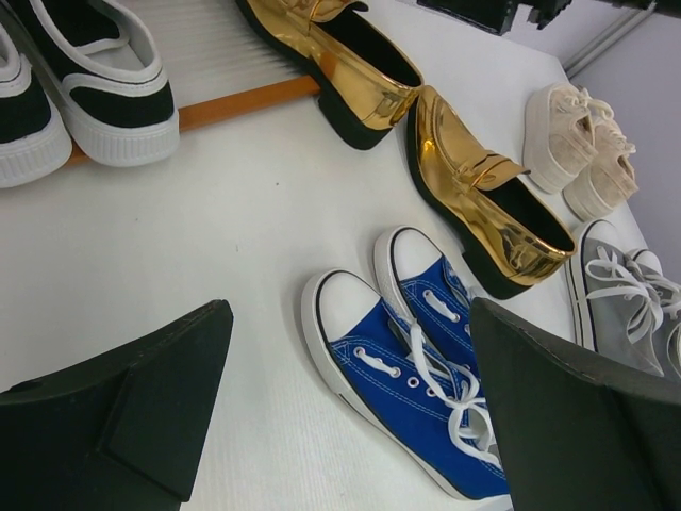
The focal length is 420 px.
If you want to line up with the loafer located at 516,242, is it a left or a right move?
Right, judging by the image.
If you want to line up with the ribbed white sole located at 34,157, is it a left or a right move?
Left, judging by the image.
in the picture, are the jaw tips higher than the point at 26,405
Yes.
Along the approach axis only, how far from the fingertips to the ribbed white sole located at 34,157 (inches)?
Approximately 5.0in.
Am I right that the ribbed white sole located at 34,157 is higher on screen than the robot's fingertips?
Yes.
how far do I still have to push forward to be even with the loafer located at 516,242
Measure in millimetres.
222mm from the fingertips.
